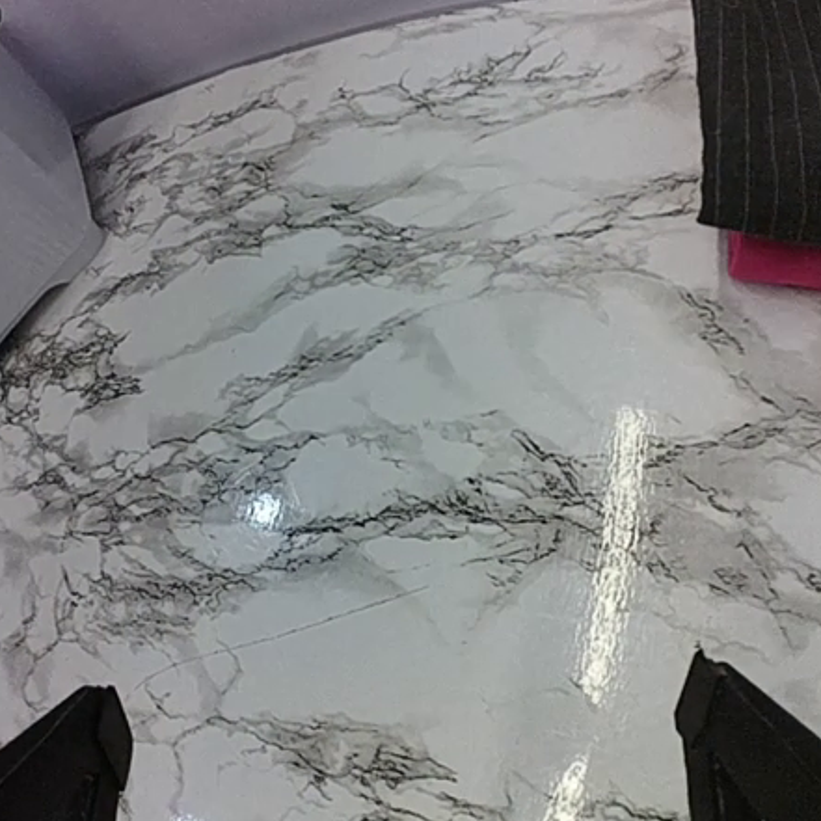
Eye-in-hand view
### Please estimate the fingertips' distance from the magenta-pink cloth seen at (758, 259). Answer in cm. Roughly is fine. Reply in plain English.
The distance from the fingertips to the magenta-pink cloth seen at (758, 259) is 25 centimetres.

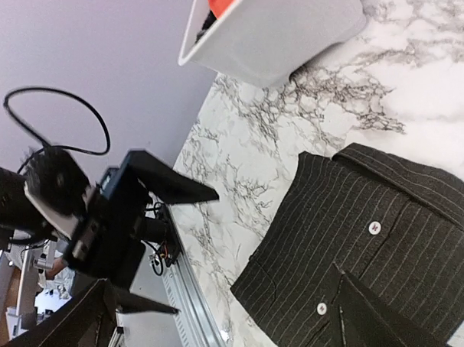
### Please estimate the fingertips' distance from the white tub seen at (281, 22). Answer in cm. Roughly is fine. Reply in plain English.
The distance from the fingertips to the white tub seen at (281, 22) is 32 centimetres.

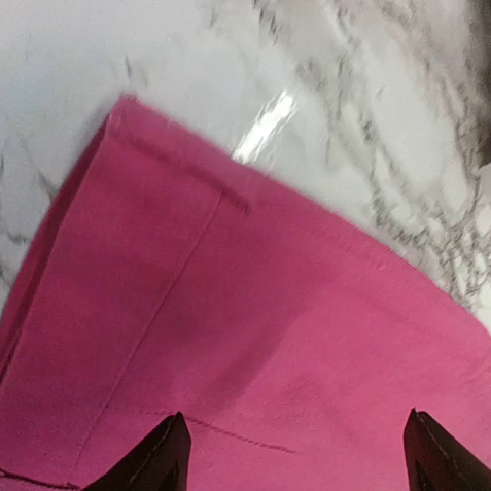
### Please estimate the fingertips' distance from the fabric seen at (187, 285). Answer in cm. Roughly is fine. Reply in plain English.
The distance from the fingertips to the fabric seen at (187, 285) is 7 centimetres.

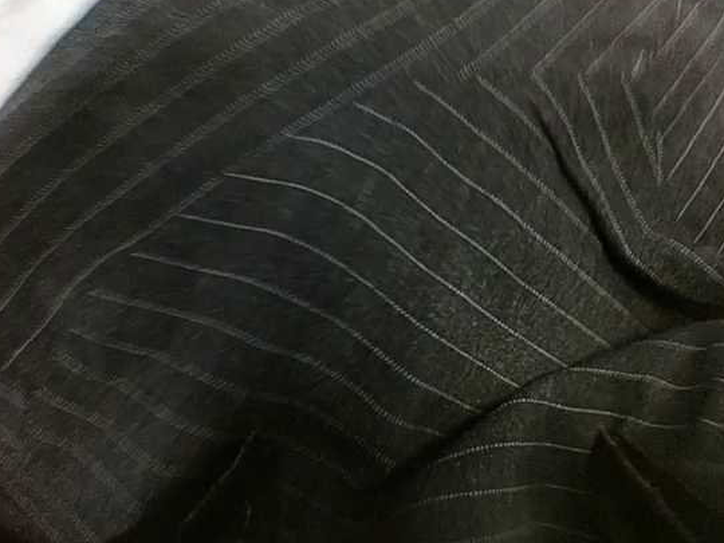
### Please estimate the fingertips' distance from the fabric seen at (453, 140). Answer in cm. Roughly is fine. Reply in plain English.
The distance from the fingertips to the fabric seen at (453, 140) is 8 centimetres.

